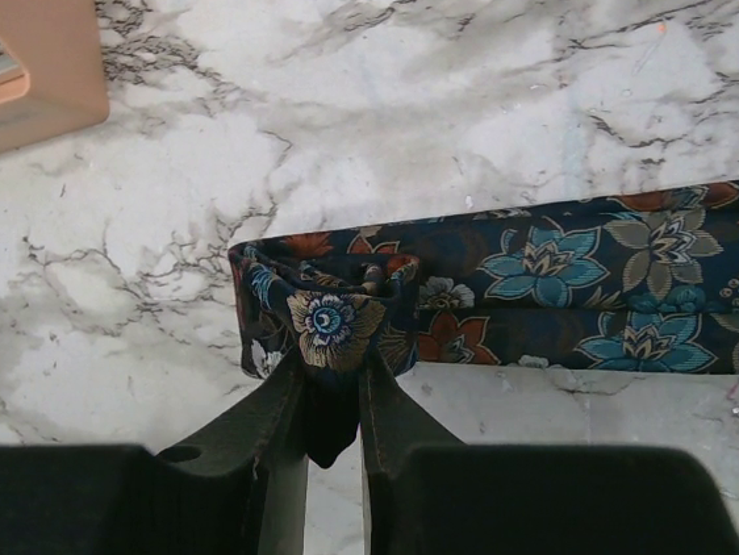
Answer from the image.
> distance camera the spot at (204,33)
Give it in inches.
9.1 inches.
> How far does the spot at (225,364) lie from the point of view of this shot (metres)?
0.232 metres.
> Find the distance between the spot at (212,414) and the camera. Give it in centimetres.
23.5 centimetres.
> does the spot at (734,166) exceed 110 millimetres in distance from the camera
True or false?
True.
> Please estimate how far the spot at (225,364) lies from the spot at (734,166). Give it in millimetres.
211 millimetres.
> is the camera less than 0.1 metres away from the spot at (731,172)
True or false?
False.
